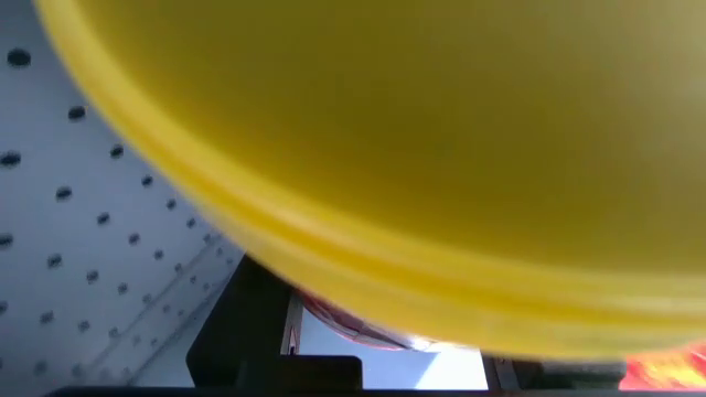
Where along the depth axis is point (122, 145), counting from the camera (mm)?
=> 152 mm
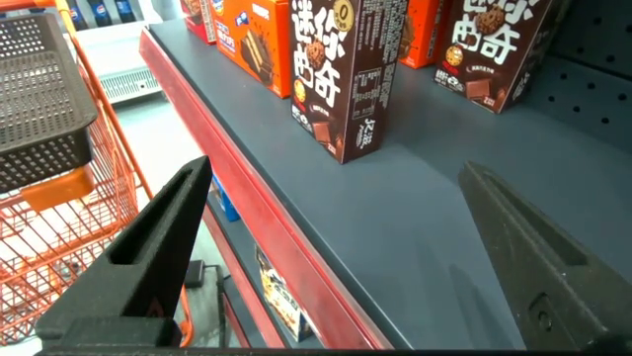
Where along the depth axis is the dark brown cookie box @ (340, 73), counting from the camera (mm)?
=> 265 mm
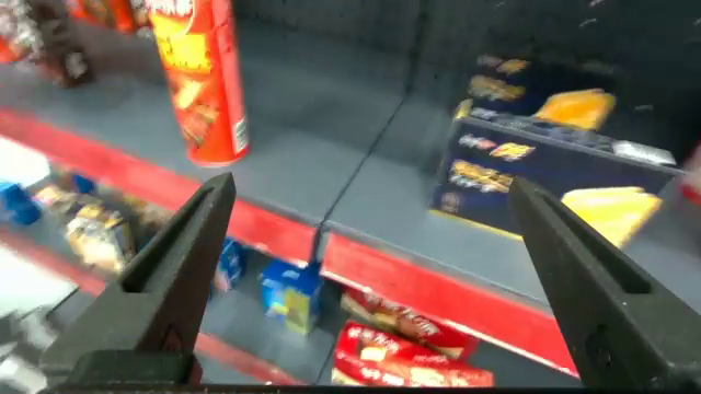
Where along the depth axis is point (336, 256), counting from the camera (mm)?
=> 342 mm
